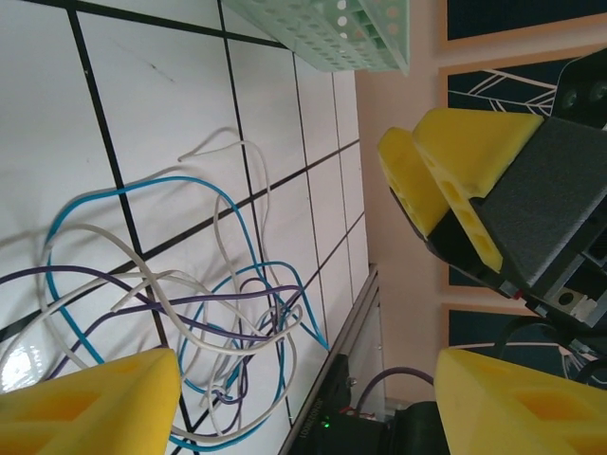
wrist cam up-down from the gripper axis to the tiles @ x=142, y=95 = up: 5 cm
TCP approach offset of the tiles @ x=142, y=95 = 10 cm
